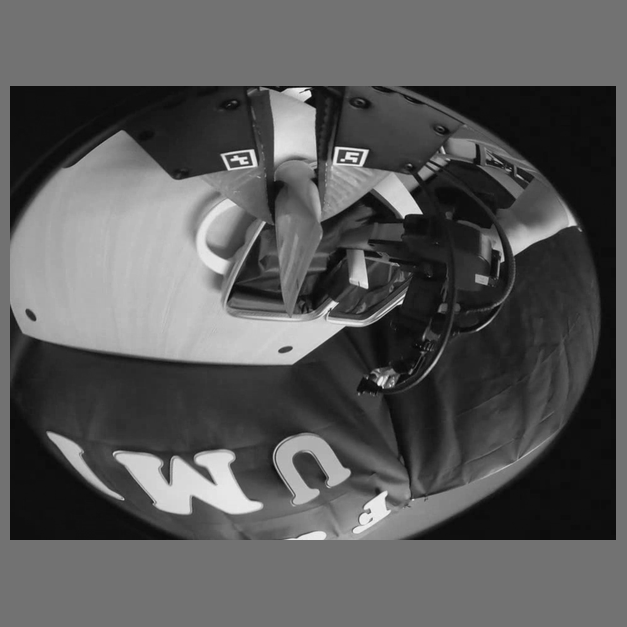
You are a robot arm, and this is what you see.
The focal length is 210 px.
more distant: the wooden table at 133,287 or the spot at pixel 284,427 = spot at pixel 284,427
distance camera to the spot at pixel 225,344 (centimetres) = 52
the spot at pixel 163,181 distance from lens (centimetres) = 15
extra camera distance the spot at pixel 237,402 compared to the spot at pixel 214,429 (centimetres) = 11
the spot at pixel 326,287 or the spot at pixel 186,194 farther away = spot at pixel 326,287
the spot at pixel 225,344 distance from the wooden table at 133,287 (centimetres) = 32
